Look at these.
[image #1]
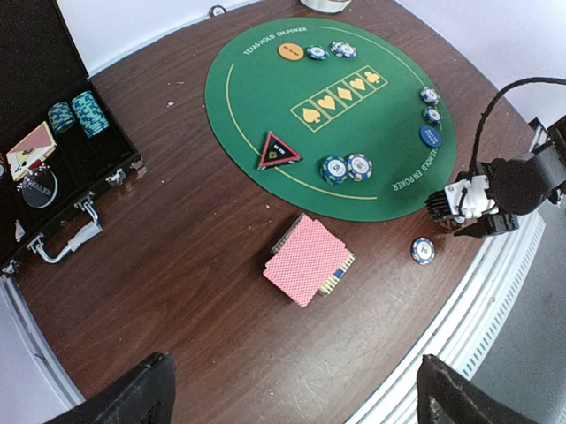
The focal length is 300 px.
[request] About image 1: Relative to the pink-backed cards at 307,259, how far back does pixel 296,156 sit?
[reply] 70 millimetres
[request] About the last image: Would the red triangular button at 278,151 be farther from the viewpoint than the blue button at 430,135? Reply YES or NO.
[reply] NO
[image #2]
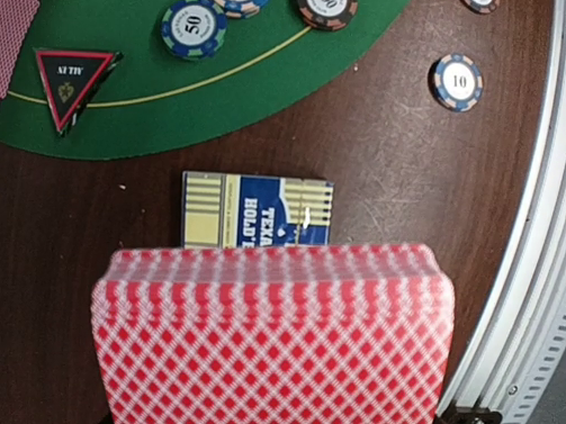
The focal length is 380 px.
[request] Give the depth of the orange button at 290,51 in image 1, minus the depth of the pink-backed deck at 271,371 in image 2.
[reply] 452 millimetres
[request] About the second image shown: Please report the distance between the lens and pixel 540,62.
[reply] 247 millimetres
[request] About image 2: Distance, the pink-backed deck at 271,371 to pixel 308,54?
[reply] 215 millimetres
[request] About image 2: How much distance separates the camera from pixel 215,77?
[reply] 228 millimetres
